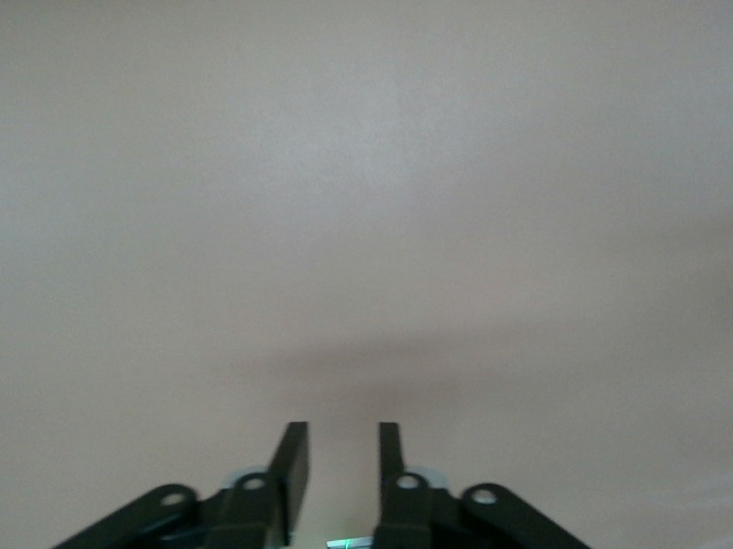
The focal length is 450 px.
Input: Is pixel [239, 532] more than 4 centimetres from where the picture was taken? Write 1 for yes and 0 for no.
Output: 1
Input: I'd like the distance from the camera to pixel [276, 477]. I need it in centimetres.
Output: 12.4 centimetres
Input: Guess how far pixel [384, 466] is from the lens. I need it in centimetres.
Output: 12.6 centimetres
Input: Report the depth value at pixel [504, 527]. I need it in centimetres.
Output: 9.8 centimetres
